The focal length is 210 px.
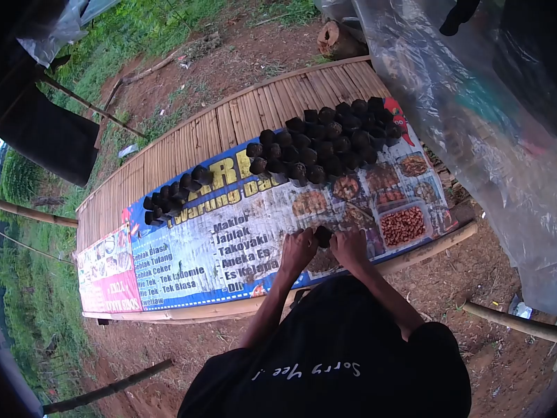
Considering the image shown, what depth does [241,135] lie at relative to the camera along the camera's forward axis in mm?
830

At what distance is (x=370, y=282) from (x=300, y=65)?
231.4 cm

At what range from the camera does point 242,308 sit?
27.48 inches

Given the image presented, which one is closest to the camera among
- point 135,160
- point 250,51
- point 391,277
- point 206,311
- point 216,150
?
point 206,311

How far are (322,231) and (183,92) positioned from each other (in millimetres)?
3086

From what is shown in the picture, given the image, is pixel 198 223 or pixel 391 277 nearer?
pixel 198 223

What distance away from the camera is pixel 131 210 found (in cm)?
95.5

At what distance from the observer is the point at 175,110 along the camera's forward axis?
2.481 meters

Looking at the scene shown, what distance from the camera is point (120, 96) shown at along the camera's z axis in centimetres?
402.3

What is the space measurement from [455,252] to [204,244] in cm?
162.2

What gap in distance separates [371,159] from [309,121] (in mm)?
244

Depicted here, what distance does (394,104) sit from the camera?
0.681 metres

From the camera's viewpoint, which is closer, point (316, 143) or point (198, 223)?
point (316, 143)

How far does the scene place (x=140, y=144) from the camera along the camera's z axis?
8.120ft

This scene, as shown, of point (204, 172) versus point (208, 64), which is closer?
point (204, 172)

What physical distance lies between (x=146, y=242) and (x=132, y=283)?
0.264 meters

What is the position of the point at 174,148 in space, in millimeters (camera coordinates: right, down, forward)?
(-519, -300, 941)

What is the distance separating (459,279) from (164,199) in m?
1.913

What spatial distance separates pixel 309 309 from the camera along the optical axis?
40.5 cm

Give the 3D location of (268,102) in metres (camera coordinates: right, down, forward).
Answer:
(-0.049, -0.455, 0.829)

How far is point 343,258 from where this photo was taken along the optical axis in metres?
0.491

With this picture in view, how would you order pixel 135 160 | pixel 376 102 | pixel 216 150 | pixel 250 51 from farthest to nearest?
1. pixel 250 51
2. pixel 135 160
3. pixel 216 150
4. pixel 376 102

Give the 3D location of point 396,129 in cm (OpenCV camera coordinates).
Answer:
(39.9, -27.4, 60.9)
